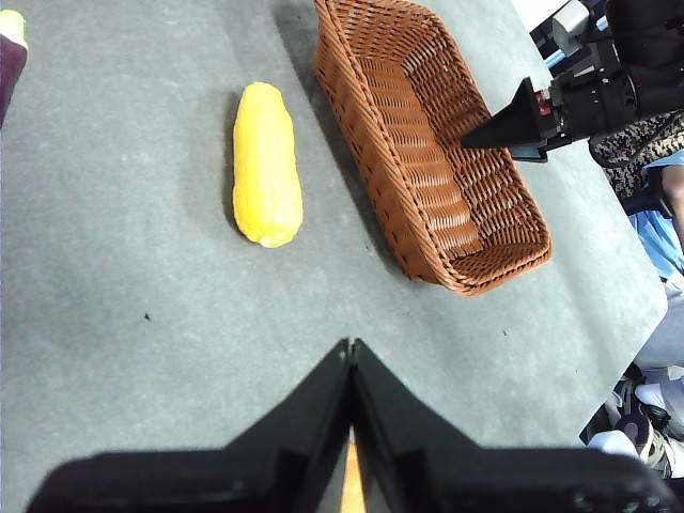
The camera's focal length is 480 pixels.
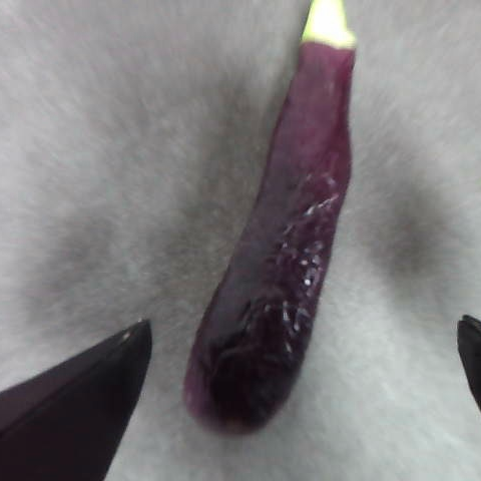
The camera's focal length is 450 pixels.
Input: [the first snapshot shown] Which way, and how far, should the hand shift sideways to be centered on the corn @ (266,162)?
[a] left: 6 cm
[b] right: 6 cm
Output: [a]
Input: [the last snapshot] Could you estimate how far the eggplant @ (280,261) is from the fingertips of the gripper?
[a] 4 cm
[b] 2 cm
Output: [a]
